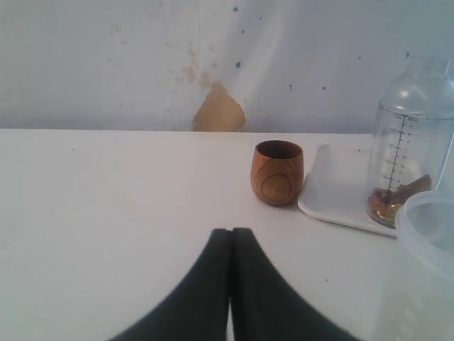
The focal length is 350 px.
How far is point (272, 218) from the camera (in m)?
0.399
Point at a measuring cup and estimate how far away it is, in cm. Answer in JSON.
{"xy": [410, 136], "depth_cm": 33.9}
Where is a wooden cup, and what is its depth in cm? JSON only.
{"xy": [277, 172], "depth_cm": 39.9}
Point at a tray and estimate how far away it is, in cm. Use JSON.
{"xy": [334, 188], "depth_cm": 46.1}
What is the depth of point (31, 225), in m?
0.380
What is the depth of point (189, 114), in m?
0.643
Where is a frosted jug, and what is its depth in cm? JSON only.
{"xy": [425, 212], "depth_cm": 24.0}
